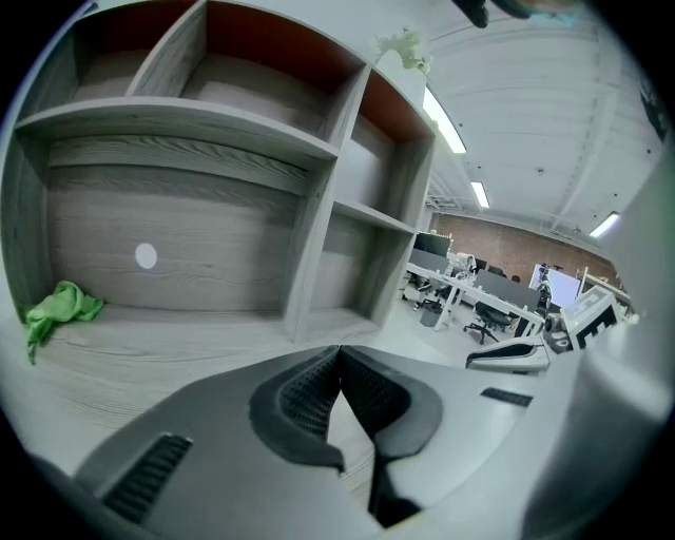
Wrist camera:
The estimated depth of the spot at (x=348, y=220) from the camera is 403 millimeters.
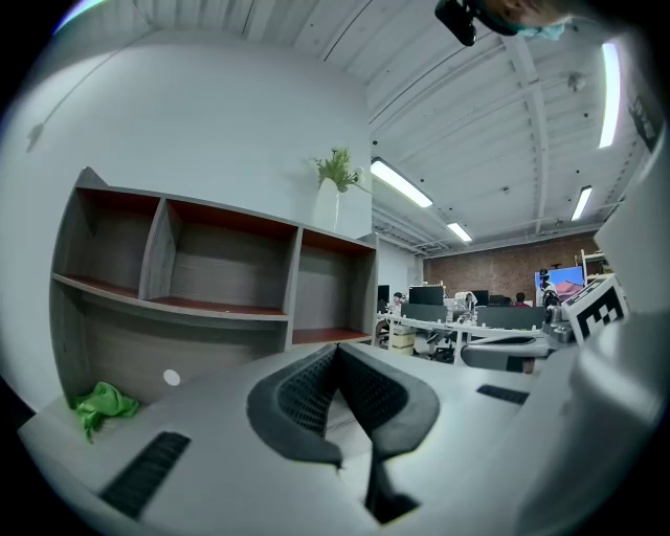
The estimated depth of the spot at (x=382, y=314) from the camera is 2891 millimeters.
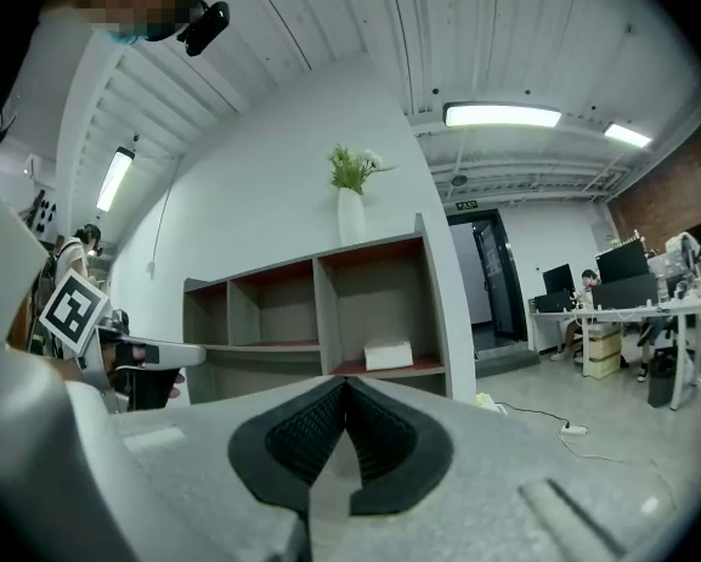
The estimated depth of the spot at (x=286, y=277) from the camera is 567 millimeters.
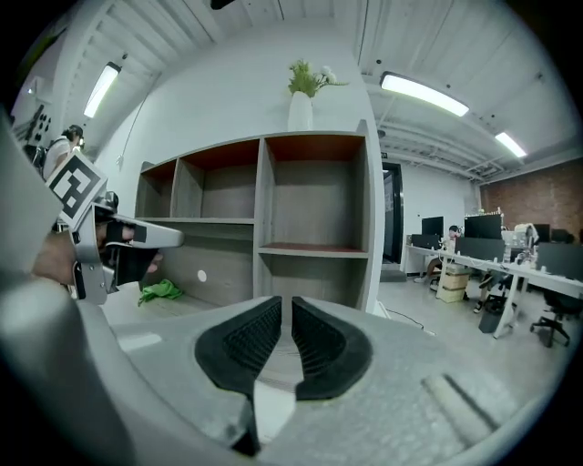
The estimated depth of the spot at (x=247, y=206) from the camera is 447 millimeters.
